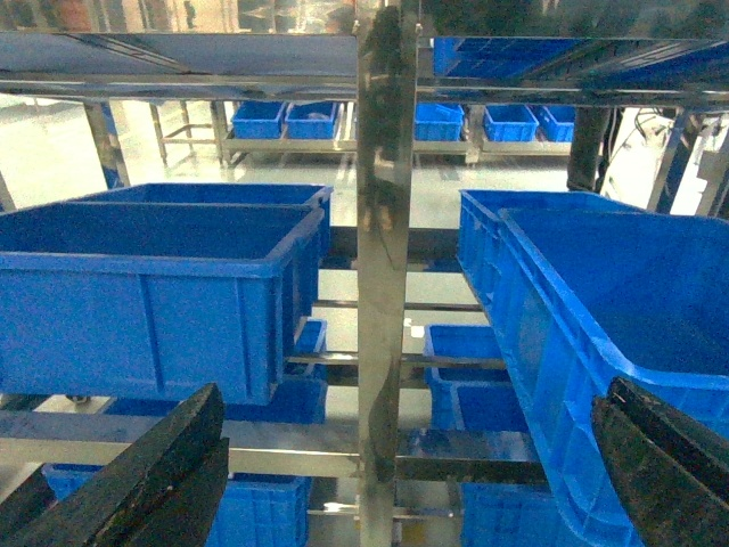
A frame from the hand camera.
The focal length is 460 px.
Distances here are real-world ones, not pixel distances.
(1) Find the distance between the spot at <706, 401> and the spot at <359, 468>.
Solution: About 12.3 in
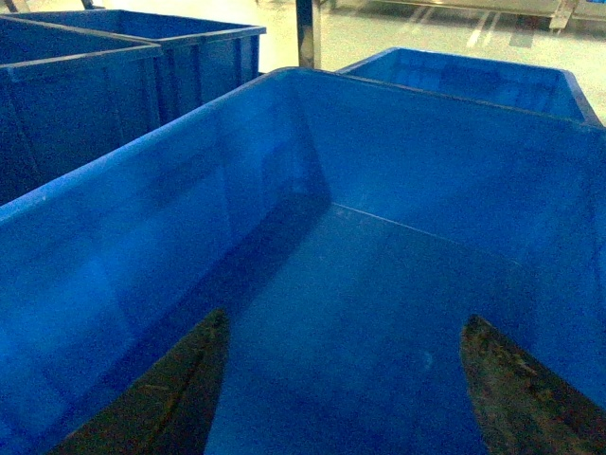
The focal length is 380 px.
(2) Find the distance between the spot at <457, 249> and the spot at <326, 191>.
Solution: About 6.9 in
